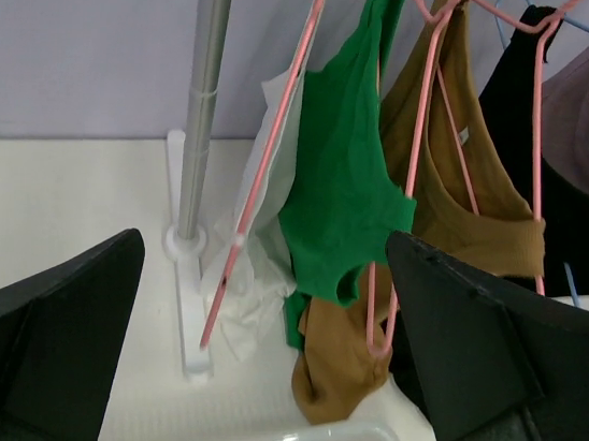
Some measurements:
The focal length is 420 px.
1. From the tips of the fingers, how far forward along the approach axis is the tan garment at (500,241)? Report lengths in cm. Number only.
8.3
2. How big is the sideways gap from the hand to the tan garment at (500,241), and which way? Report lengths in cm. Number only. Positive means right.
16.4
